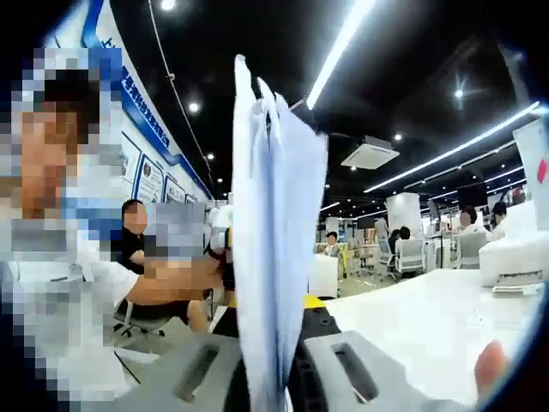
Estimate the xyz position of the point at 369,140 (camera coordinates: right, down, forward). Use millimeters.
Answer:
(1668, -1209, 2748)

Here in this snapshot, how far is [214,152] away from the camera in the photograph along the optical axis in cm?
360.4

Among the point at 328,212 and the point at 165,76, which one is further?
the point at 328,212

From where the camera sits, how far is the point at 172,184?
2662 millimetres

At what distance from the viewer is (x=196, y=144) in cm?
320.7

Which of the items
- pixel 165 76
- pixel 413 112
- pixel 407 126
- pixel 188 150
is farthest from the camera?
pixel 188 150

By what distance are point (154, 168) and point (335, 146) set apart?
318.4 cm

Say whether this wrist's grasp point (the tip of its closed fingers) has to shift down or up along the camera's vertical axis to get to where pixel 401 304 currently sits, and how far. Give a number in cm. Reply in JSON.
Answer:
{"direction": "down", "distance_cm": 25.8}

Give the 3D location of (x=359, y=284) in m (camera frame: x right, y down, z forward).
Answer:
(1.673, 1.518, 3.082)

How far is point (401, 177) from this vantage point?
4.041 m

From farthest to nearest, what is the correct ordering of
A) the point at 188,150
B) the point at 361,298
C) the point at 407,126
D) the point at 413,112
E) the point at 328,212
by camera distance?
the point at 328,212 → the point at 188,150 → the point at 407,126 → the point at 413,112 → the point at 361,298

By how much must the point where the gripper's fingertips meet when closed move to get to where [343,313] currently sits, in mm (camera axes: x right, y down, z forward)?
(194, 263, 322)

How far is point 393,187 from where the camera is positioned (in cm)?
490.3

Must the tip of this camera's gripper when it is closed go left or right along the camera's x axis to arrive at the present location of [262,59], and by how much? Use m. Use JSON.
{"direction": "left", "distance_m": 0.169}

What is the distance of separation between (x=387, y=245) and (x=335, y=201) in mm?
2176

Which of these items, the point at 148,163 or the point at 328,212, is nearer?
the point at 148,163

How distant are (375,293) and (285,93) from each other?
248.0 centimetres

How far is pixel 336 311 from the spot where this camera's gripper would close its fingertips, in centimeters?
47.5

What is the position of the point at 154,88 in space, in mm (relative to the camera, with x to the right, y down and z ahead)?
(-1522, -1505, 1514)

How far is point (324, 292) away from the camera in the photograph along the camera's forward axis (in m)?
1.906

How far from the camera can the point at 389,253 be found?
3017mm

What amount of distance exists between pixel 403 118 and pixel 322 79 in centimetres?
186.8

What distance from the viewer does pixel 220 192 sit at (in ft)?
17.048

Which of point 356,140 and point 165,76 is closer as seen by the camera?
point 165,76

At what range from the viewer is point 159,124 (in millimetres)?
1890

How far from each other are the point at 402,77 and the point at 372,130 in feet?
4.244

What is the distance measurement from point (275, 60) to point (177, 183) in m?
2.528
